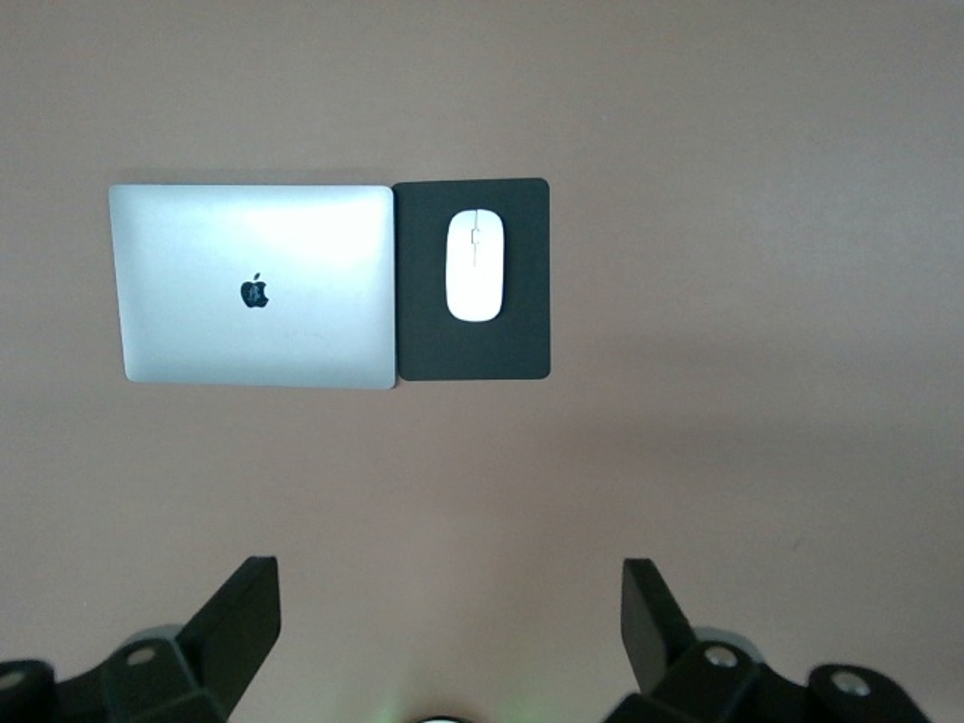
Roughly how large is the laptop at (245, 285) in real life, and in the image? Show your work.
Real size ≈ 30.3 cm
Edges: (118, 284), (394, 287)
Size in pixels = √((394 − 118)² + (287 − 284)²) = 276 px
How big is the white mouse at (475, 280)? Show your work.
Real size ≈ 11.3 cm
Edges: (475, 210), (475, 321)
Size in pixels = 321 − 210 = 111 px
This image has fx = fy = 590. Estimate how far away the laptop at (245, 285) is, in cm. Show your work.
Distance = focal length × real size / size in pixels = 590 × 30.3 / 276 = 64.8 cm
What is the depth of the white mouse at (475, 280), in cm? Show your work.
Distance = focal length × real size / size in pixels = 590 × 11.3 / 111 = 60.1 cm
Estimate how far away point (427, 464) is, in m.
0.65
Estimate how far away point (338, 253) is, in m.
0.60
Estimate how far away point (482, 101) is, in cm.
58.3
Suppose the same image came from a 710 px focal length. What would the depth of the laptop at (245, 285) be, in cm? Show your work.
Distance = focal length × real size / size in pixels = 710 × 30.3 / 276 = 77.9 cm
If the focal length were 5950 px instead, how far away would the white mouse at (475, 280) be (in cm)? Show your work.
Distance = focal length × real size / size in pixels = 5950 × 11.3 / 111 = 605.7 cm
